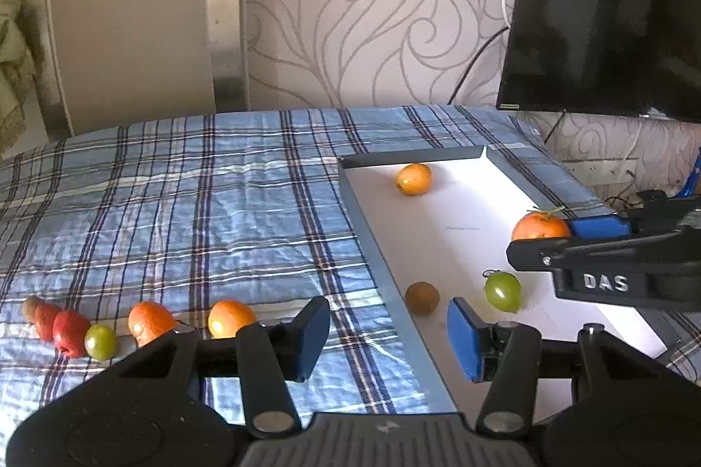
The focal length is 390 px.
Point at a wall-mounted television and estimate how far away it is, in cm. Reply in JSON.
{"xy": [629, 18], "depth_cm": 63.7}
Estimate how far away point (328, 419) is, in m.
0.061
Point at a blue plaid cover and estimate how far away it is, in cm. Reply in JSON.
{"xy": [185, 213], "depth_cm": 35.4}
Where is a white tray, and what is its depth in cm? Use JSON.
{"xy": [443, 237], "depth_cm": 35.1}
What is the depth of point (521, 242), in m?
0.217
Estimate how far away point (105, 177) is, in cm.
38.8
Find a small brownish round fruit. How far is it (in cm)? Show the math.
Pixel: (420, 296)
Edge pixels: (418, 282), (426, 314)
Apparent size = √((426 − 418)² + (314 − 282)²) = 33 px
True size ≈ 2.4 cm
Distance = focal length × true size ÷ apparent size = 390 × 2.4 ÷ 33 = 28.4 cm
